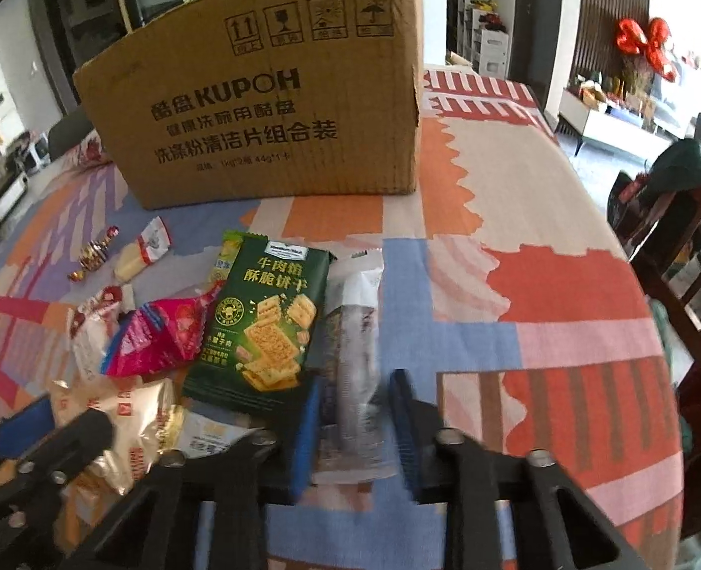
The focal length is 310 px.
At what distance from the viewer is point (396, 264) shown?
161 mm

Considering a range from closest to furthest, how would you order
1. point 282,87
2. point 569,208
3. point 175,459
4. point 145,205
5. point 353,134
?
point 175,459, point 282,87, point 353,134, point 569,208, point 145,205

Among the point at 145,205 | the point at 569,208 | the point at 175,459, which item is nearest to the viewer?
the point at 175,459

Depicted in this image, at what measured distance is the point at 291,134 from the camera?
0.161m

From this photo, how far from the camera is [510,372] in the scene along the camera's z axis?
0.392 ft

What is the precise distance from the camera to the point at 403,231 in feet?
0.575

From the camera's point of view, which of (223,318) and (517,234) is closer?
(223,318)

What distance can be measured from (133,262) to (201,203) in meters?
0.072

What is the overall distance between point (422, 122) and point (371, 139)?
0.460 ft

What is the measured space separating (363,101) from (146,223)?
197 mm

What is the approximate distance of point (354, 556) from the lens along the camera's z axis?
0.081 meters

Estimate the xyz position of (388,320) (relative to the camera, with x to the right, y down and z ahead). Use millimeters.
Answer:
(18, 16, 142)

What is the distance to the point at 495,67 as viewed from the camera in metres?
2.366

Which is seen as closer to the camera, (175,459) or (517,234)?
(175,459)

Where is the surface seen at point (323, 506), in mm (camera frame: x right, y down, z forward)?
(-11, 84, 95)

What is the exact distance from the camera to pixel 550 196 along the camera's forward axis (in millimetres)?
189

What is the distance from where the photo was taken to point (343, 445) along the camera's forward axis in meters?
0.099

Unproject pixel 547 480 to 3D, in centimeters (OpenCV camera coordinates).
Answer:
(4.8, 4.7, 5.2)

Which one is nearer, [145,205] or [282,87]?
[282,87]

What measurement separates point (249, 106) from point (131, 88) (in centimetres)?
8.5

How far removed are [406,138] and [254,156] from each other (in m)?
0.094

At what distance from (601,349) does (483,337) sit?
0.070 metres

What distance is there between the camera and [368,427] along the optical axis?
0.336ft
